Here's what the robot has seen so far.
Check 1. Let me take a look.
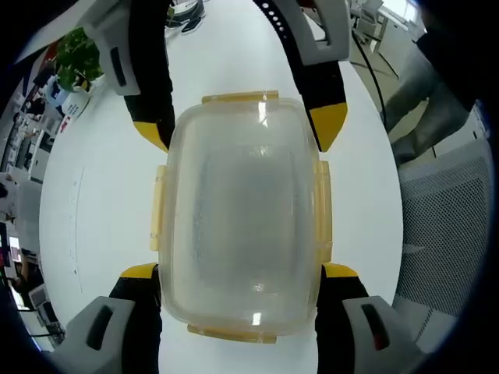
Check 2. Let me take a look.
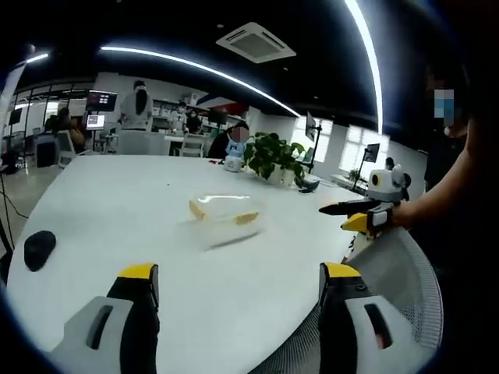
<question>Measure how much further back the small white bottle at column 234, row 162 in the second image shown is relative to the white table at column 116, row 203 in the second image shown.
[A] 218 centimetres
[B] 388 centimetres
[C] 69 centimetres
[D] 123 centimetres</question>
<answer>[C]</answer>
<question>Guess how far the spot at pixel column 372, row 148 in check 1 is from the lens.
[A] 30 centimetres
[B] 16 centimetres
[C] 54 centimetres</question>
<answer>[B]</answer>
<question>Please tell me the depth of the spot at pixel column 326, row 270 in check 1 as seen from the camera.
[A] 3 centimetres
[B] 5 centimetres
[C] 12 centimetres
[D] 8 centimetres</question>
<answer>[D]</answer>
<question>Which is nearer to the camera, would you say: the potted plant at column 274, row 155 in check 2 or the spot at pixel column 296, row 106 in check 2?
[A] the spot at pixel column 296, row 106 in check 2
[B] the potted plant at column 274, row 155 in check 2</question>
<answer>[B]</answer>
